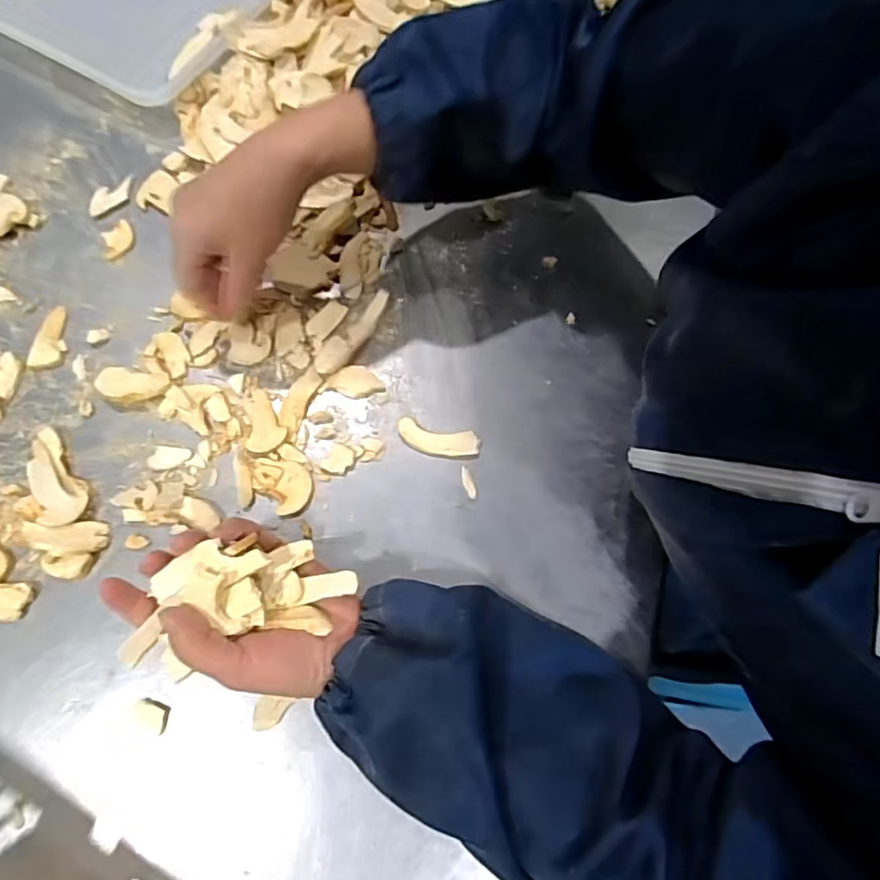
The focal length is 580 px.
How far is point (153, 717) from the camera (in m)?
0.34
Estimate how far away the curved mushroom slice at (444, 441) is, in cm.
41.2
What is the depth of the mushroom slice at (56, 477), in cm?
38.6
